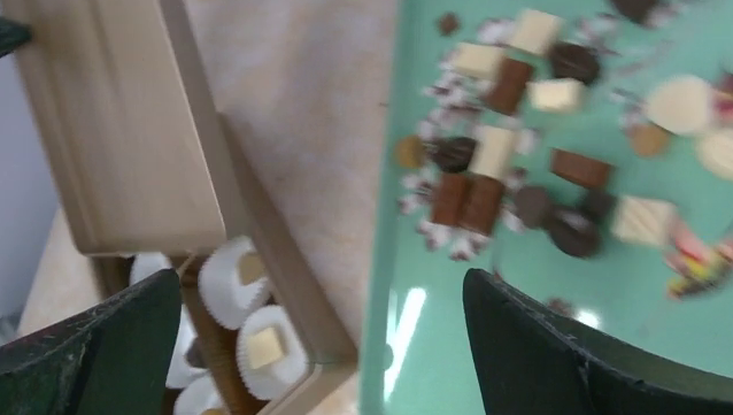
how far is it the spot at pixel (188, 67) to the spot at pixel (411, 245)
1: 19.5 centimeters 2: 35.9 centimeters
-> 1
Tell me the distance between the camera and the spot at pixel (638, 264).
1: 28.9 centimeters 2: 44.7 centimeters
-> 1
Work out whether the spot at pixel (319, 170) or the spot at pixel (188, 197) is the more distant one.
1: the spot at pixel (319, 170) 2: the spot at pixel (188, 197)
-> 1
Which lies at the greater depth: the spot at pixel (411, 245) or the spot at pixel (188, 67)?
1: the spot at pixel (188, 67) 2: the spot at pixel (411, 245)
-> 2
